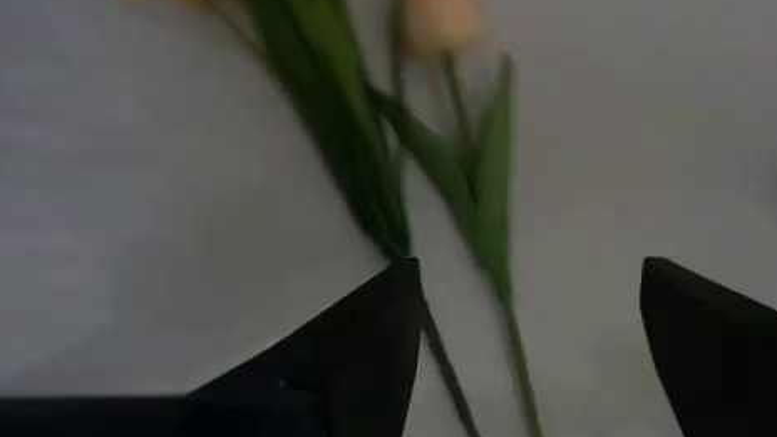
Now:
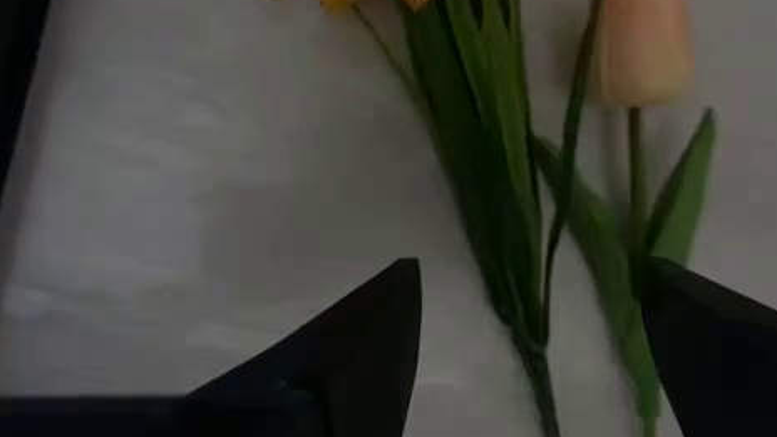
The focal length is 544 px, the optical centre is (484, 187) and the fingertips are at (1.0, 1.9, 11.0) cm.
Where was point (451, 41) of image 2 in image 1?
[290, 18]
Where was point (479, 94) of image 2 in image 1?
[322, 60]
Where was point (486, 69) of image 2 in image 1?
[323, 40]
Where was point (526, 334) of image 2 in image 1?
[395, 247]
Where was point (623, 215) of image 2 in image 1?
[455, 144]
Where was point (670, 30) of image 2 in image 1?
out of view
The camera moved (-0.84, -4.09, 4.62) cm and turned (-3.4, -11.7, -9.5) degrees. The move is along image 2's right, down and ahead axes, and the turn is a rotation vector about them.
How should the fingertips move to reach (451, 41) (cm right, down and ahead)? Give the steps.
Match in image 1: (290, 18)
Lens distortion: small
Corrected for the turn = (290, 18) rotated by (3.4, 11.7, 9.5) degrees = (437, -30)
Shift in y = -30 - 41 = -71 px
Pixels from centre = -30 - 187 = -217 px
Depth = (focal length · move down - pixels from centre · move ahead) / shift = (544 · (-4.09) - (-217) · 4.62) / (-71) = (-2224.96 - (-1002.54)) / (-71) = -1222.42 / (-71) = 17.2 cm
Right of the camera = (x - centre x) · depth / focal length = (451 - 484) · 17.2 / 544 = -1.0 cm
Down from the camera = (y - centre y) · depth / focal length = (41 - 187) · 17.2 / 544 = -4.6 cm
Offset = (right, down, depth) - fingertips = (-1.0, -4.6, 17.2) - (1.0, 1.9, 11.0) = (-2.0, -6.5, 6.2) cm
Is that point where the fingertips would close? no
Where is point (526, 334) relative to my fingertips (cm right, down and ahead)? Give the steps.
Match in image 1: (395, 247)
Lens distortion: small
Corrected for the turn = (395, 247) rotated by (3.4, 11.7, 9.5) degrees = (501, 208)
Shift in y = 208 - 334 = -126 px
Pixels from centre = 208 - 187 = 21 px
Depth = (focal length · move down - pixels from centre · move ahead) / shift = (544 · (-4.09) - 21 · 4.62) / (-126) = (-2224.96 - 97.02) / (-126) = -2321.98 / (-126) = 18.4 cm
Right of the camera = (x - centre x) · depth / focal length = (526 - 484) · 18.4 / 544 = 1.4 cm
Down from the camera = (y - centre y) · depth / focal length = (334 - 187) · 18.4 / 544 = 5.0 cm
Offset = (right, down, depth) - fingertips = (1.4, 5.0, 18.4) - (1.0, 1.9, 11.0) = (0.4, 3.1, 7.4) cm
Is that point where the fingertips would close? no
